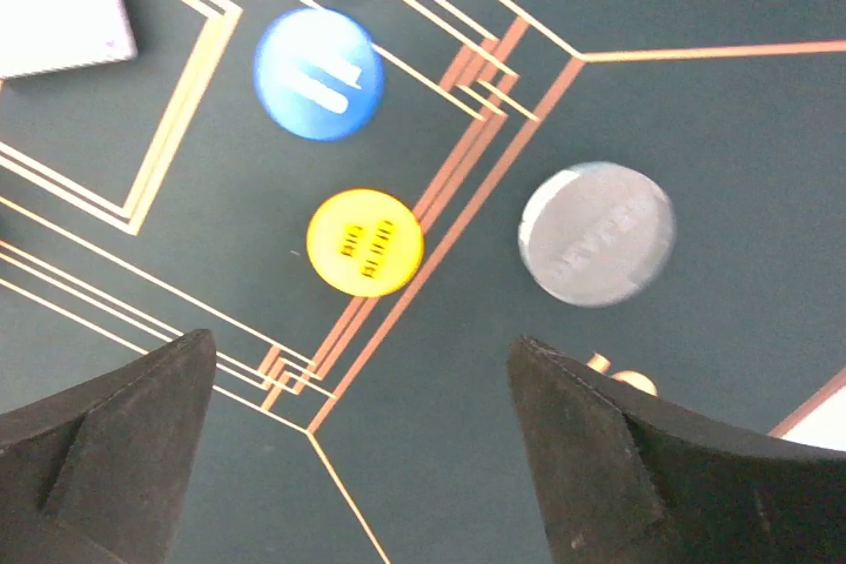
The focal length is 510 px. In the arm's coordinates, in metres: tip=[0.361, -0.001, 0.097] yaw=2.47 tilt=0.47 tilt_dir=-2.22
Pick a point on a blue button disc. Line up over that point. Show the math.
Blue button disc: pixel (320, 71)
Spot straight below the gripper: (364, 248)
Gap right in the image ~ -0.017 m
Gap up in the image ~ 0.073 m
Image right, in the arm's axes = (cos(yaw), sin(yaw)) = (cos(2.47), sin(2.47)) = (-0.783, 0.622)
Image up, in the arm's axes = (-sin(yaw), cos(yaw)) = (-0.622, -0.783)
Move = gap right * image right + gap up * image up = -0.017 * (-0.783, 0.622) + 0.073 * (-0.622, -0.783) = (-0.032, -0.068) m
New position = tip + move = (0.361, -0.001) + (-0.032, -0.068) = (0.329, -0.069) m
Length of the move = sqrt((-0.032)**2 + (-0.068)**2) = 0.075 m
Already lined up (within 0.02 m)? 0.075 >= 0.02, so no
